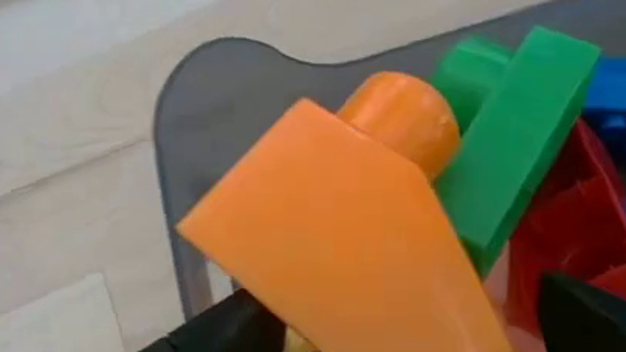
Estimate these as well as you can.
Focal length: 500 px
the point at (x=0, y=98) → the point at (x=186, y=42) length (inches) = 3.3
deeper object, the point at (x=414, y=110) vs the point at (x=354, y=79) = point at (x=354, y=79)
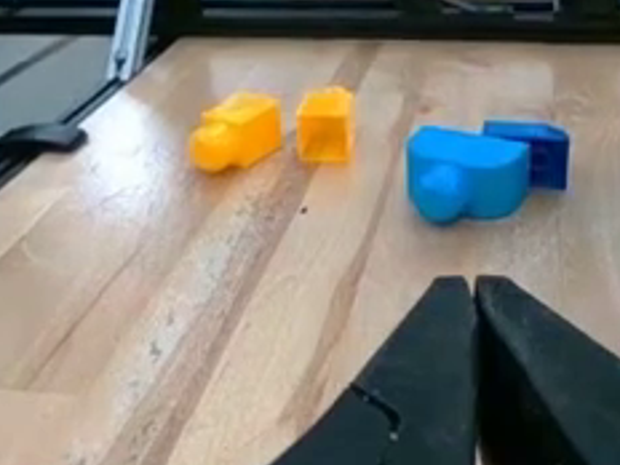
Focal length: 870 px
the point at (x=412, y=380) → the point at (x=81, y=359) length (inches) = 12.9
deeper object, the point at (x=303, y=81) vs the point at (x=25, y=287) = point at (x=303, y=81)
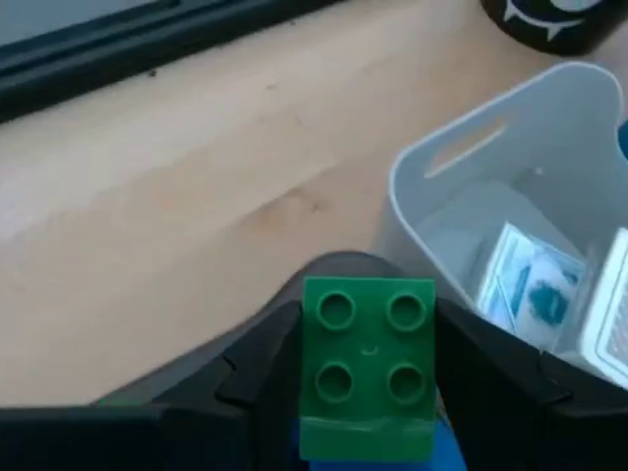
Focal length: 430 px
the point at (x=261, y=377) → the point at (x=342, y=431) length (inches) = 1.6
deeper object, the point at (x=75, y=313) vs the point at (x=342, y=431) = point at (x=75, y=313)
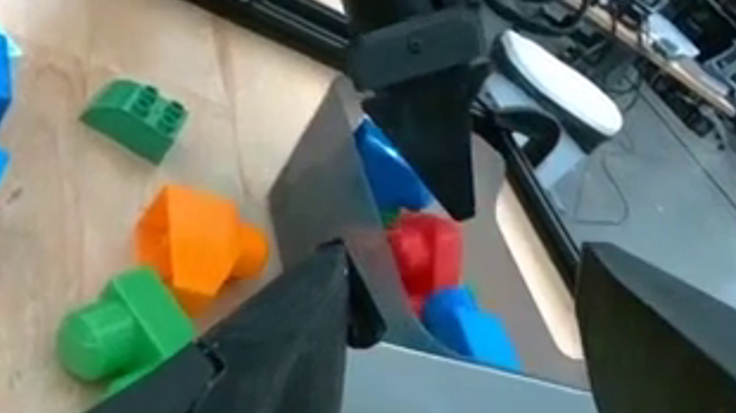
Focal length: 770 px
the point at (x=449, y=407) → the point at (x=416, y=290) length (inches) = 2.7
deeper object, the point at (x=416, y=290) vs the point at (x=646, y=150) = point at (x=646, y=150)
